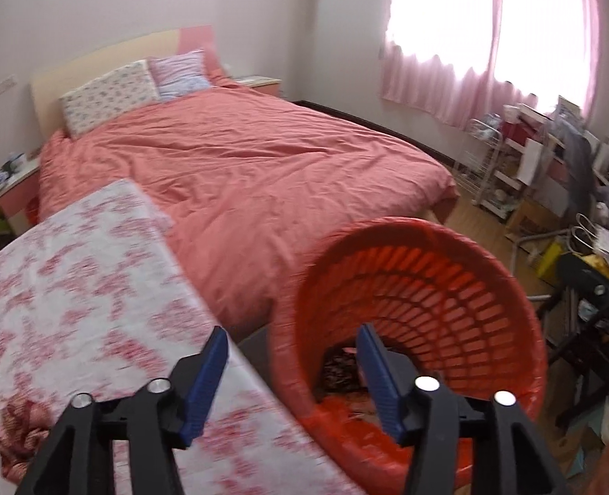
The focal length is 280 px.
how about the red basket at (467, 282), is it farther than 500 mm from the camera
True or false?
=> false
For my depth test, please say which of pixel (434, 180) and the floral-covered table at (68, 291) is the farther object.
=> pixel (434, 180)
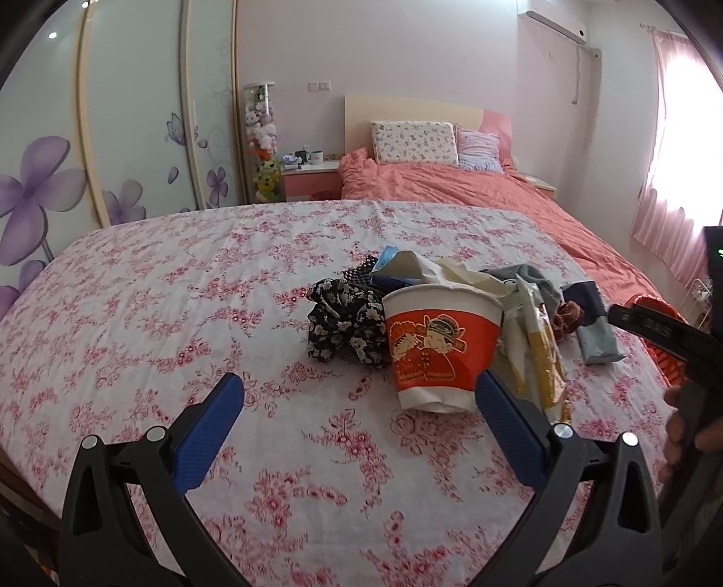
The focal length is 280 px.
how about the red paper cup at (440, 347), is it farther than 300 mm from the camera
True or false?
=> false
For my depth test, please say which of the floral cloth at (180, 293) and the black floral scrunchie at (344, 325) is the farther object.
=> floral cloth
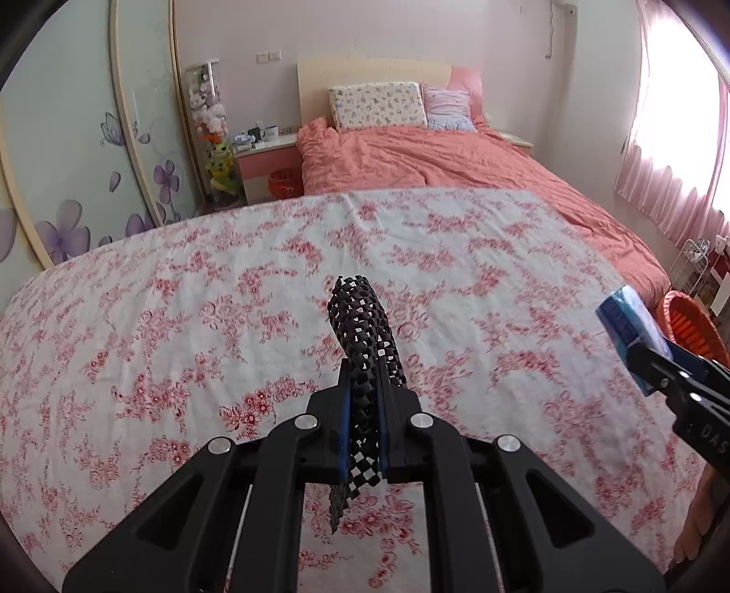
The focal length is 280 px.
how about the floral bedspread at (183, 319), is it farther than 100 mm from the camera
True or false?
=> true
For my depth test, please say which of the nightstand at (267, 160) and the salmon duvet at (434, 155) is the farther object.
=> nightstand
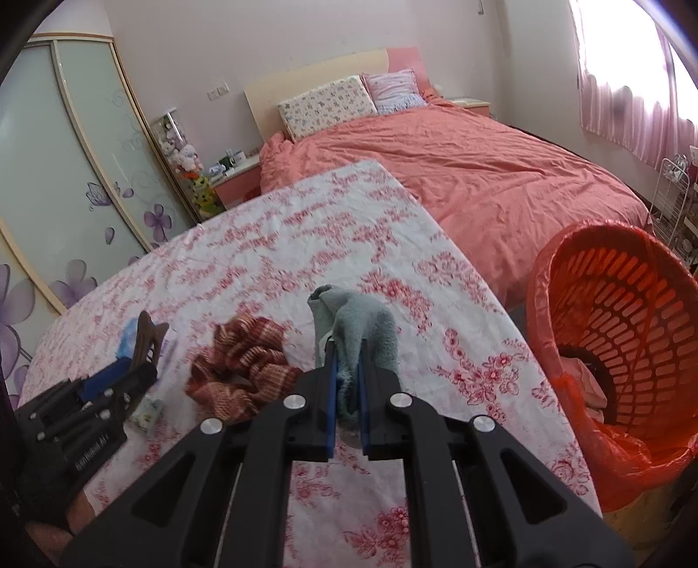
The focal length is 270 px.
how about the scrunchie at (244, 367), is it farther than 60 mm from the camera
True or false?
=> true
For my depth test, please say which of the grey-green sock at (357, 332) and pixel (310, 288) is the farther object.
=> pixel (310, 288)
